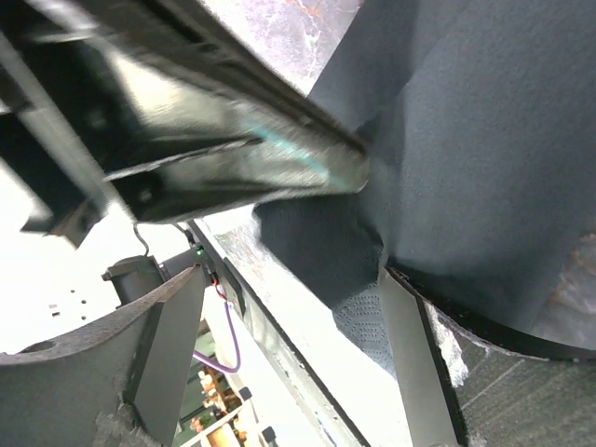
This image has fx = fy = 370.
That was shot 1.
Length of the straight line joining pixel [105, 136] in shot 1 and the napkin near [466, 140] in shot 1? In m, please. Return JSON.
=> {"result_m": 0.104}
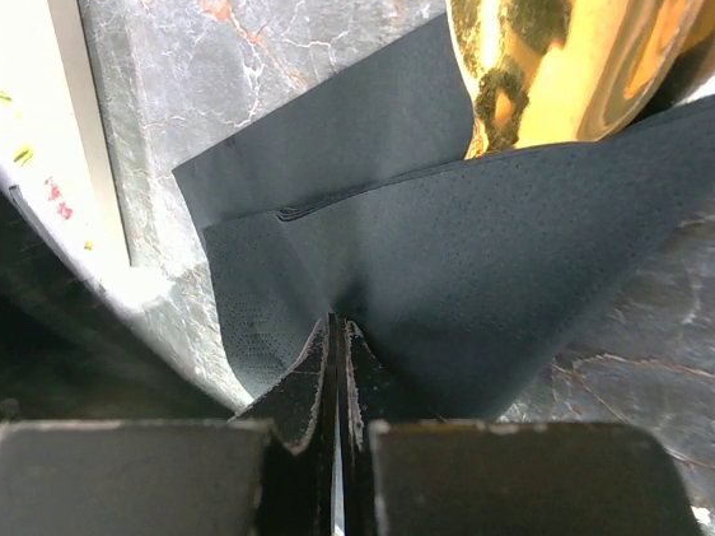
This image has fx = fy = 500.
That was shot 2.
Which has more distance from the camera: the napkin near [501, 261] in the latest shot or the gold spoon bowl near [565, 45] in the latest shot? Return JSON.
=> {"result": "napkin"}
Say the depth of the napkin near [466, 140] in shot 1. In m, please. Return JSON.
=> {"result_m": 0.102}
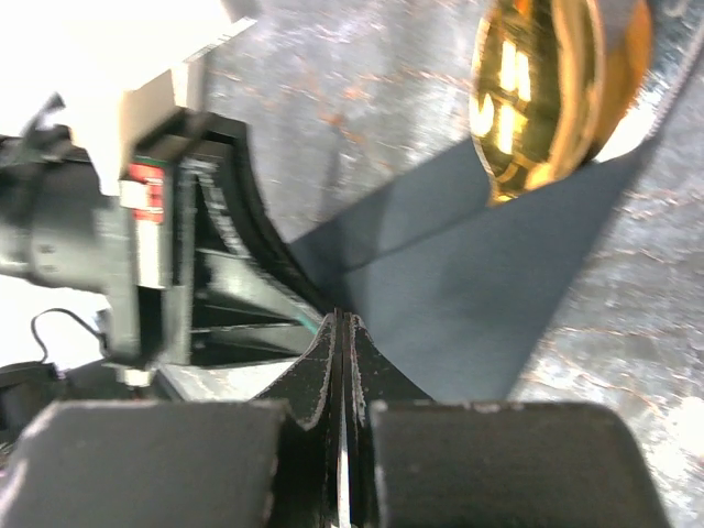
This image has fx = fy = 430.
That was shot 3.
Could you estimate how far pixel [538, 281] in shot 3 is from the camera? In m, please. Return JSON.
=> {"result_m": 0.149}
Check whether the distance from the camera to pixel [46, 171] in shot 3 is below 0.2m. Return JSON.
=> {"result": true}
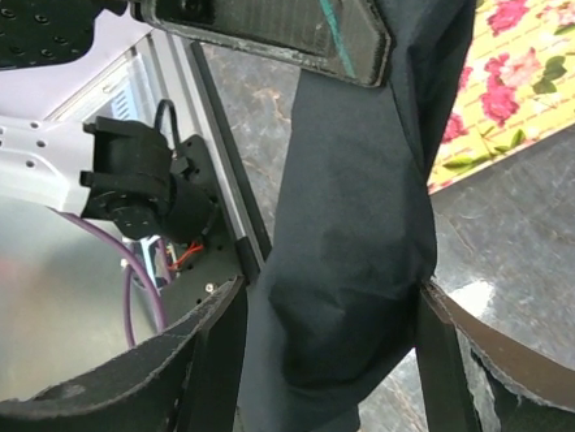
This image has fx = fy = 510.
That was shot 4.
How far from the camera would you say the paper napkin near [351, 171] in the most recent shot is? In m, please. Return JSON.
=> {"result_m": 0.130}
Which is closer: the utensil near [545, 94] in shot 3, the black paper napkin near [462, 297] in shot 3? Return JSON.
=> {"result": "utensil"}
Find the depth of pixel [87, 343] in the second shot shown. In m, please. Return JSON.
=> {"result_m": 0.129}
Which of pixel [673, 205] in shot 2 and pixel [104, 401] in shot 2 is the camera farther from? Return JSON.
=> {"result": "pixel [104, 401] in shot 2"}
